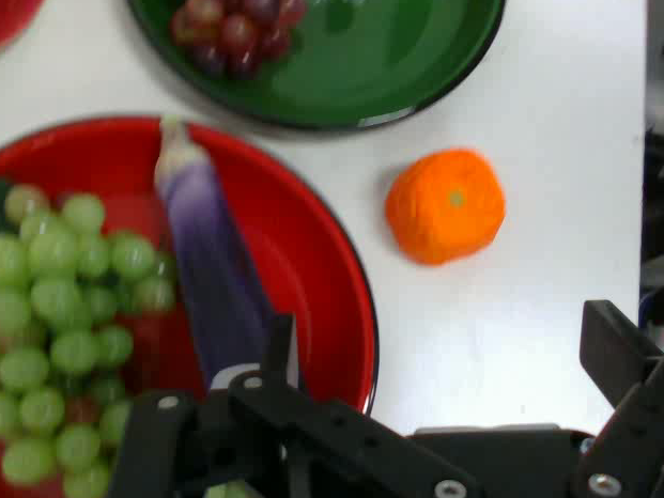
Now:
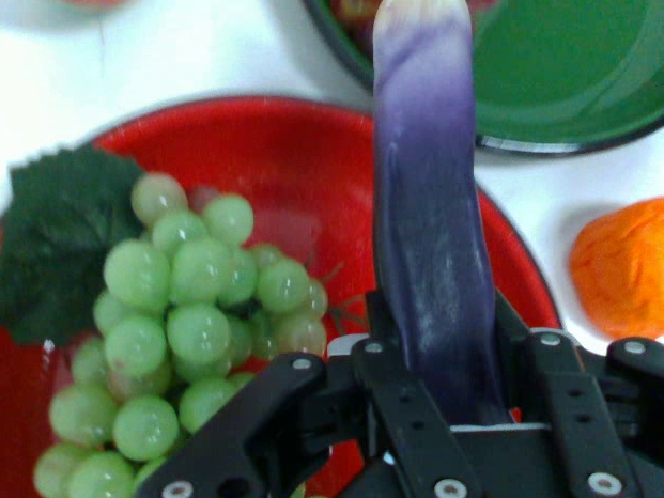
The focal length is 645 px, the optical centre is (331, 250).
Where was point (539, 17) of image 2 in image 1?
[344, 26]
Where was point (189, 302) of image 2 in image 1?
[47, 277]
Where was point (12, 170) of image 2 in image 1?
out of view
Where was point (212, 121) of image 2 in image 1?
[72, 136]
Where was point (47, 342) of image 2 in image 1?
out of view
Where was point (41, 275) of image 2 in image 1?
out of view
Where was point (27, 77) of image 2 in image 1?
out of view
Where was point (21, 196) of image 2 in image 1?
out of view
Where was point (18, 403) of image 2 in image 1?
out of view
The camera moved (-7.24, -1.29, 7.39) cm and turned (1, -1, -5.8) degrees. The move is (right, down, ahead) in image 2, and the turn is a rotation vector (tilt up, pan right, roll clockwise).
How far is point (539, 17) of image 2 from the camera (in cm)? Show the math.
Same point in image 1: (344, 26)
Lens distortion: small
With the camera's turn undone = (344, 26) rotated by (-1, 1, 5.8) degrees = (377, 41)
Disparity in x = 377 - 539 = -162 px
Pixels from centre = 377 - 331 = 46 px
Depth = (focal length * move right - pixels from centre * move ahead) / disparity = (645 * (-7.24) - 46 * 7.39) / (-162) = (-4669.8 - 339.94) / (-162) = -5009.74 / (-162) = 30.9 cm
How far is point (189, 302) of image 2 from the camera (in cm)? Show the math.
Same point in image 1: (47, 277)
Lens distortion: small
With the camera's turn undone = (47, 277) rotated by (-1, 1, 5.8) degrees = (58, 260)
Disparity in x = 58 - 189 = -131 px
Pixels from centre = 58 - 331 = -273 px
Depth = (focal length * move right - pixels from centre * move ahead) / disparity = (645 * (-7.24) - (-273) * 7.39) / (-131) = (-4669.8 - (-2017.47)) / (-131) = -2652.33 / (-131) = 20.2 cm
